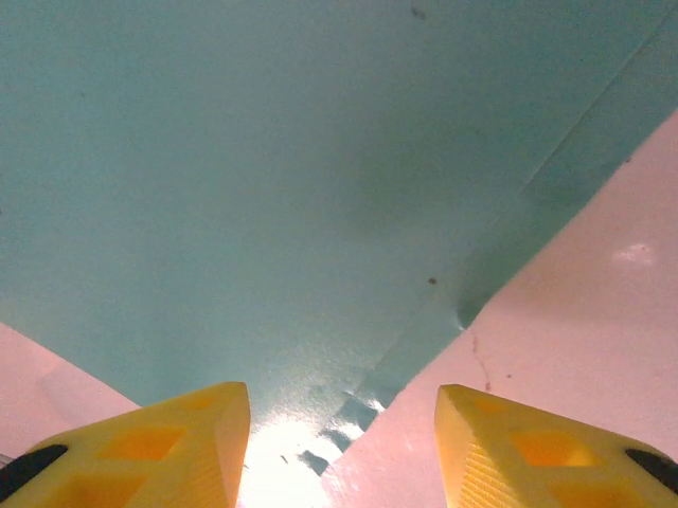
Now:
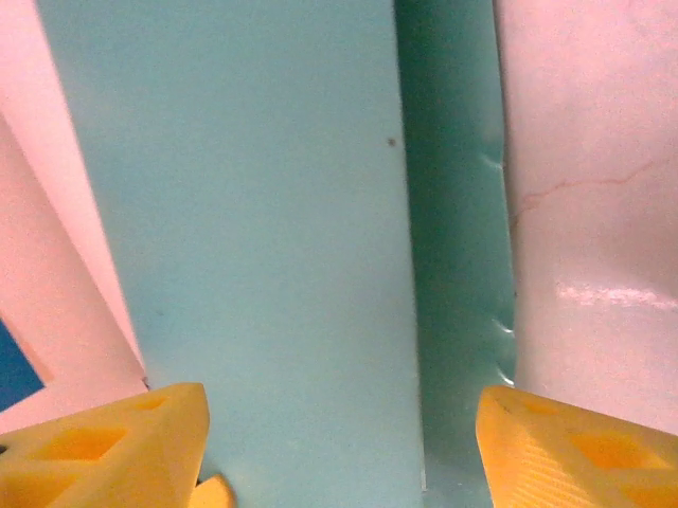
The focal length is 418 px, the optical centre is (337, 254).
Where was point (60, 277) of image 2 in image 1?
out of view
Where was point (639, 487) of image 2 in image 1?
on the gripper
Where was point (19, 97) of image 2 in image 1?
out of view
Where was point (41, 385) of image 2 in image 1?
out of view
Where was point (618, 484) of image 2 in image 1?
on the gripper
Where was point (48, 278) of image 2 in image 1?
out of view
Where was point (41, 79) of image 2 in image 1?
out of view
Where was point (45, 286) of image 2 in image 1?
out of view
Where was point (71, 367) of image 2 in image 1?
out of view
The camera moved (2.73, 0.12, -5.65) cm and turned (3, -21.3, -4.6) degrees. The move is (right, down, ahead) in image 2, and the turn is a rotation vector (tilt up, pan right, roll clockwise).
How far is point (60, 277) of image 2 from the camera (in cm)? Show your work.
In image 1: out of view, so can't triangulate
Estimated depth ≈ 66.6 cm
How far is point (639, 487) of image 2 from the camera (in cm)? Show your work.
In image 1: it moves with the camera, so can't triangulate
Estimated depth ≈ 5.7 cm
